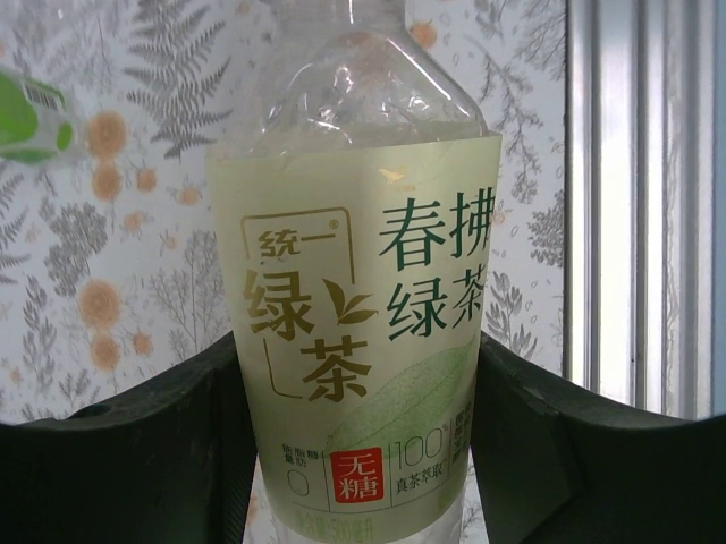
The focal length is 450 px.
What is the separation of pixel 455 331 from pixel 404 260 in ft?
0.073

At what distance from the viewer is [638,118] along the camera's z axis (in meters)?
0.301

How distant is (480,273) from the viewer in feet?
0.325

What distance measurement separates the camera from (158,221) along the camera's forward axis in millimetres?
372

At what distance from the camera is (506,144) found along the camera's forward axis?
31.8cm

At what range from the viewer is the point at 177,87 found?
14.45 inches

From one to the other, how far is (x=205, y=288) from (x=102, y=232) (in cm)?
10.9

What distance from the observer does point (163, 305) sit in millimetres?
373

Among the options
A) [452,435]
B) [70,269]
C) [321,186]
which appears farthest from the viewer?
[70,269]

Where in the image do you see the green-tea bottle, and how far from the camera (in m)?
[363, 282], 0.086 m

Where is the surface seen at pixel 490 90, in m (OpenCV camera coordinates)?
(0.095, -0.132, 0.319)

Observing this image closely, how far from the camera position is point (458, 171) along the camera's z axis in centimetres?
8.5

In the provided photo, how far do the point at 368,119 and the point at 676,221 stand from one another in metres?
0.301

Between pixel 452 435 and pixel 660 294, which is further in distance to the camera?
pixel 660 294

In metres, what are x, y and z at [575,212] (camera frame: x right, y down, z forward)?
(0.152, -0.042, 0.310)

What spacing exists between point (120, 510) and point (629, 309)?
327 millimetres

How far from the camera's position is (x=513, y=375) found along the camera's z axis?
9.4 cm

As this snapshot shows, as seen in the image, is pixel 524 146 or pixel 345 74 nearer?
pixel 345 74
